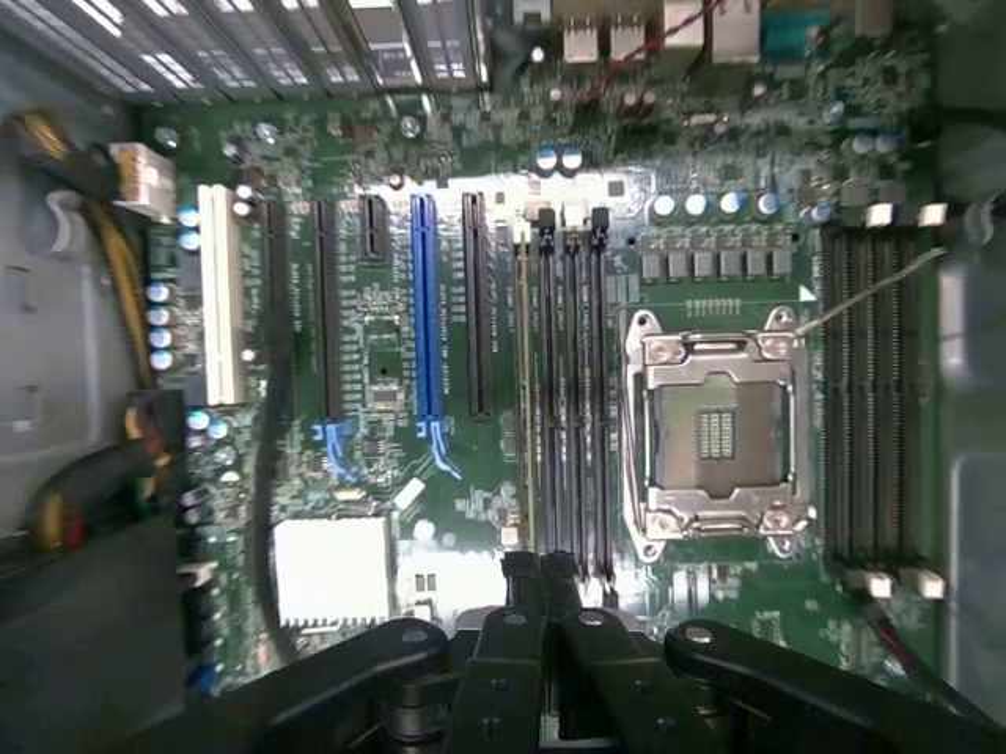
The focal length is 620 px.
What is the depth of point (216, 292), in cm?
24.3
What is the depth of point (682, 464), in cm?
25.1
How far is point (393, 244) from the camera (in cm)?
25.3
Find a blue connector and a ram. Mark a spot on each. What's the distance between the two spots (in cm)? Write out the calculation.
Blue connector: at (426, 314), depth ≈ 24.8 cm
Ram: at (522, 409), depth ≈ 25.3 cm
Offset across the image ≈ 5.4 cm
Depth offset = 25.3 - 24.8 = 0.5 cm
Straight-line distance = √(offset across the image² + depth offset²) = √(5.4² + 0.5²) = 5.4 cm
